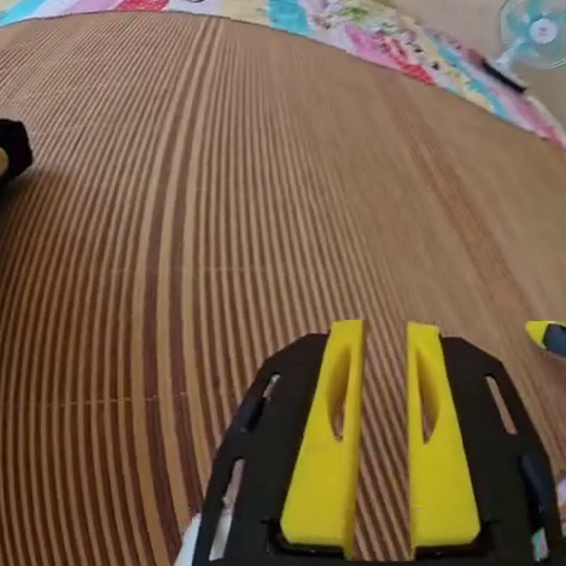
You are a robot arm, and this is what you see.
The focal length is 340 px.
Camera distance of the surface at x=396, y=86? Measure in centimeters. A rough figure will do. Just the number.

65

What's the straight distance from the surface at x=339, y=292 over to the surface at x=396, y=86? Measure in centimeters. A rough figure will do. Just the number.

59

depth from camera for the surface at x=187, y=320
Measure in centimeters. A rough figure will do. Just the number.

25

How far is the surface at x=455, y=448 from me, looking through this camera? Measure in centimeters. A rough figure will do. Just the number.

7

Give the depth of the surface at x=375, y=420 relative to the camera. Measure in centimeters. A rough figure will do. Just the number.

24

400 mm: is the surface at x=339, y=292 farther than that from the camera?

no

